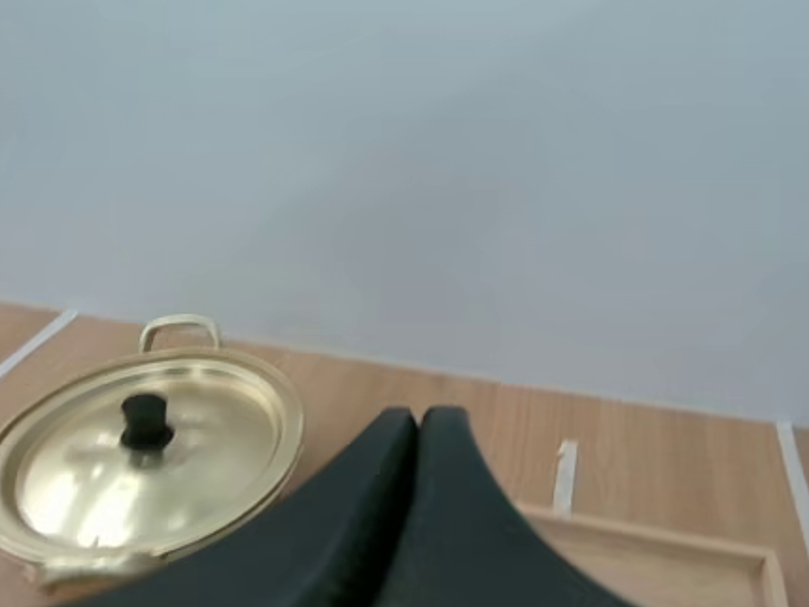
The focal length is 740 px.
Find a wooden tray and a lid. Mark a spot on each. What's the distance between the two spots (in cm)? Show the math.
Wooden tray: at (717, 590), depth ~ 42.5 cm
Lid: at (154, 450), depth ~ 40.5 cm
Offset across the image ~ 32.9 cm
Depth offset = 42.5 - 40.5 = 2.0 cm
Distance = sqrt(offset across the image**2 + depth offset**2) = sqrt(32.9**2 + 2.0**2) = 33.0 cm
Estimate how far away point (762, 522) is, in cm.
48.4
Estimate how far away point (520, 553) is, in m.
0.071
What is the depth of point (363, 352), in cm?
61.7
